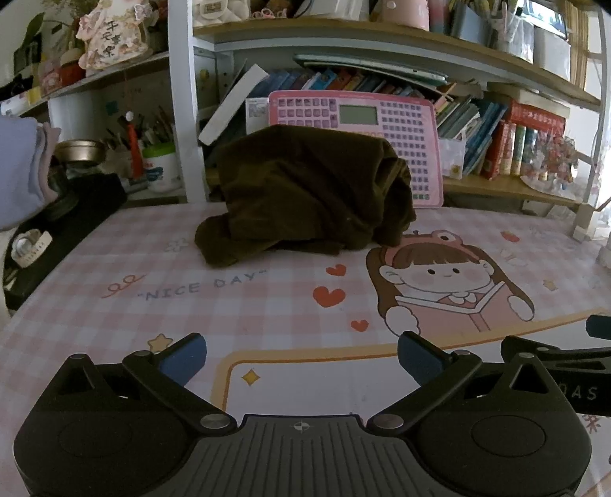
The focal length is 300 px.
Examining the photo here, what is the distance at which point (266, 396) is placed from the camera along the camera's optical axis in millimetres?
204

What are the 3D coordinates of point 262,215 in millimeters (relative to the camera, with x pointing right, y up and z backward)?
(-51, 39, -347)

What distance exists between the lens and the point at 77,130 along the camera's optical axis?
58.1 centimetres

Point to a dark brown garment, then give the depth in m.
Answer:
(310, 196), 0.348 m

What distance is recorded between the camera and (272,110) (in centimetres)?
47.1

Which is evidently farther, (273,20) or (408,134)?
(408,134)

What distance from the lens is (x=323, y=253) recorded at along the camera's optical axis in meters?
0.378

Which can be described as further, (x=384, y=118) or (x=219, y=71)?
(x=219, y=71)

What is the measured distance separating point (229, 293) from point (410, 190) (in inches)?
10.15

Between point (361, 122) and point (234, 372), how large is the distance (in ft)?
1.472

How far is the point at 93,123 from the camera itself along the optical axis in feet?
2.121

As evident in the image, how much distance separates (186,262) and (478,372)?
14.07 inches

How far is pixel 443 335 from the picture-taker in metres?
0.253

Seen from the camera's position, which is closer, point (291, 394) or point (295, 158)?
point (291, 394)

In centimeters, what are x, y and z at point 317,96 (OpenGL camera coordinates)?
(2.2, 27.1, -47.5)

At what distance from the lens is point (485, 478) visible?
3.3 cm

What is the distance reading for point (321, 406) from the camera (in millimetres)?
197

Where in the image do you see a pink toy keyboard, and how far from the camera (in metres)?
(381, 121), 0.488 metres

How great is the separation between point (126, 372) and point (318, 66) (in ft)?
1.852

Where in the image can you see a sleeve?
(10, 169)
